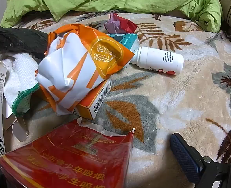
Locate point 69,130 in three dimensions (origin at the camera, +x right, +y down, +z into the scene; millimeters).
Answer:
(-44, 34, 105)

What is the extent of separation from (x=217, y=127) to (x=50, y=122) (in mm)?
187

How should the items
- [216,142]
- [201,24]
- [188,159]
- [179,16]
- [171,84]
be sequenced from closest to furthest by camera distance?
[188,159] < [216,142] < [171,84] < [201,24] < [179,16]

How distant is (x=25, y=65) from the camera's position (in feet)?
0.317

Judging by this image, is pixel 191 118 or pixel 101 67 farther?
pixel 191 118

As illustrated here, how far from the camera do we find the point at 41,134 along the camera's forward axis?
102 mm

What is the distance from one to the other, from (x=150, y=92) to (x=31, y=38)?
15.1 centimetres

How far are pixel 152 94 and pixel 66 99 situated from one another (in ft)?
0.309

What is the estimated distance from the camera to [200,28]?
0.298 m

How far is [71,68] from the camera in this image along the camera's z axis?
0.064m

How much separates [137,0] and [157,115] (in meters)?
0.400

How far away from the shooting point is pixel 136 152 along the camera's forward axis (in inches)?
3.67

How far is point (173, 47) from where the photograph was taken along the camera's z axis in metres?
0.191

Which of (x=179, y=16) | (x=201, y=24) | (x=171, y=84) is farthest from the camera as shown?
(x=179, y=16)

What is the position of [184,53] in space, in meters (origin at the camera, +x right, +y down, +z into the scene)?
(0.125, -0.076, 0.184)

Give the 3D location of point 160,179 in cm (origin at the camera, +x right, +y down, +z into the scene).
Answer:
(3.6, 7.1, 7.6)

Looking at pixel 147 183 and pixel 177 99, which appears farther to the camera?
pixel 177 99

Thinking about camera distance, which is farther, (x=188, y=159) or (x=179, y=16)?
(x=179, y=16)

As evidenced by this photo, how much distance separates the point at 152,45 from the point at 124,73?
0.082m

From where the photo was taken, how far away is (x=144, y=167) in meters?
0.084

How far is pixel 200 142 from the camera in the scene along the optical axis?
0.298 feet

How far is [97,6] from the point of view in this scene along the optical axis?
33.0cm

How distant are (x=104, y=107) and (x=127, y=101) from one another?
0.025 m
